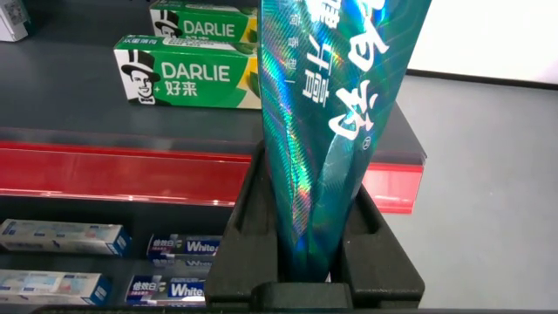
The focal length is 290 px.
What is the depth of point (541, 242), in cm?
134.5
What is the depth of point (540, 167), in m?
1.652
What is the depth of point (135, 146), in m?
0.214
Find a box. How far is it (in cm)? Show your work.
Location: (179, 72)
Edge pixels: (186, 106), (189, 39)
Size in pixels = √((189 - 186)² + (106 - 39)²) = 67 px
Real size ≈ 5.5 cm
Distance from the camera = focal length · real size / size in pixels = 290 · 5.5 / 67 = 23.8 cm
